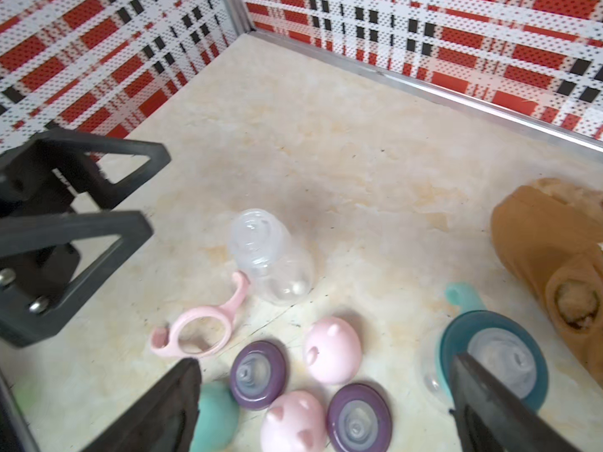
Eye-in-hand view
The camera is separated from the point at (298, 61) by 60.3 centimeters.
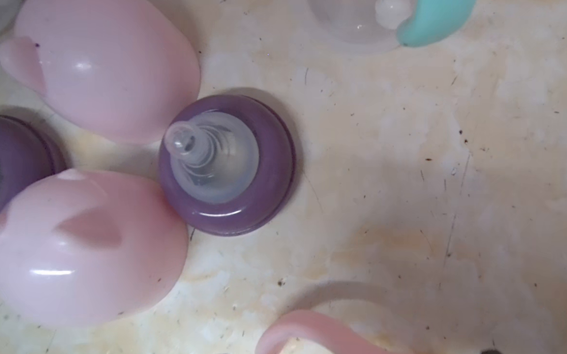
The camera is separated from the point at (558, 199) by 14.6 centimeters.
